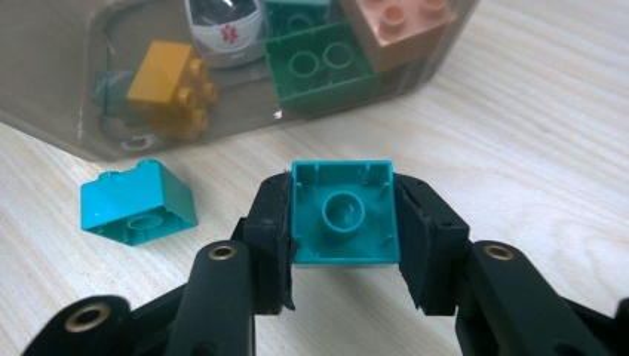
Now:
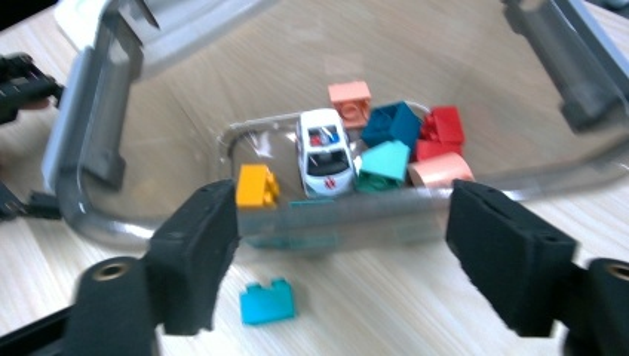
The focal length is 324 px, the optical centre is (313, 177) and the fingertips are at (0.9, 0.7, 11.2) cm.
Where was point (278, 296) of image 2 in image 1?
[141, 181]
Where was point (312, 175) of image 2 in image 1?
[204, 26]
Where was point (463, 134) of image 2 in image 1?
out of view
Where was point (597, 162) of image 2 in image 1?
out of view
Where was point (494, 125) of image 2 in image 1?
out of view
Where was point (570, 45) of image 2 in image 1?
out of view
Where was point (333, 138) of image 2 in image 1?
out of view
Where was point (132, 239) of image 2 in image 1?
out of view
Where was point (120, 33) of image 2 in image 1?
out of view
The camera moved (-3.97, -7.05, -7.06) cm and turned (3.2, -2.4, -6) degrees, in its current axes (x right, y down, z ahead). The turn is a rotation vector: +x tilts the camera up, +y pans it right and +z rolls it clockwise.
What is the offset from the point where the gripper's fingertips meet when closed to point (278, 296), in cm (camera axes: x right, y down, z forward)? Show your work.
Same point in image 1: (141, 181)
Lens distortion: small
With the camera's turn undone = (141, 181) rotated by (-3.2, 2.4, 6) degrees = (157, 182)
Disparity in x = 157 − 278 = -121 px
Pixels from centre = 157 − 313 = -156 px
Depth = (focal length × move right − pixels from centre × move ahead) ÷ disparity = (324 × (-3.97) − (-156) × (-7.06)) ÷ (-121) = (-1286.28 − 1101.36) ÷ (-121) = -2387.64 ÷ (-121) = 19.7 cm
Right of the camera = (x − centre x) × depth ÷ focal length = (278 − 313) × 19.7 ÷ 324 = -2.1 cm
Down from the camera = (y − centre y) × depth ÷ focal length = (296 − 177) × 19.7 ÷ 324 = 7.2 cm
Offset = (right, down, depth) − fingertips = (-2.1, 7.2, 19.7) − (0.9, 0.7, 11.2) = (-3.0, 6.5, 8.5) cm
Between the fingers? no
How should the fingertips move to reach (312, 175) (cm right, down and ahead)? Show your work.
Same point in image 1: (204, 26)
Lens distortion: small
With the camera's turn undone = (204, 26) rotated by (-3.2, 2.4, 6) degrees = (236, 40)
Disparity in y = 40 − 175 = -135 px
Pixels from centre = 40 − 177 = -137 px
Depth = (focal length × move down − pixels from centre × move ahead) ÷ disparity = (324 × (-7.05) − (-137) × (-7.06)) ÷ (-135) = (-2284.2 − 967.22) ÷ (-135) = -3251.42 ÷ (-135) = 24.1 cm
Right of the camera = (x − centre x) × depth ÷ focal length = (312 − 313) × 24.1 ÷ 324 = -0.1 cm
Down from the camera = (y − centre y) × depth ÷ focal length = (175 − 177) × 24.1 ÷ 324 = -0.1 cm
Offset = (right, down, depth) − fingertips = (-0.1, -0.1, 24.1) − (0.9, 0.7, 11.2) = (-1.0, -0.8, 12.9) cm
Between the fingers? no
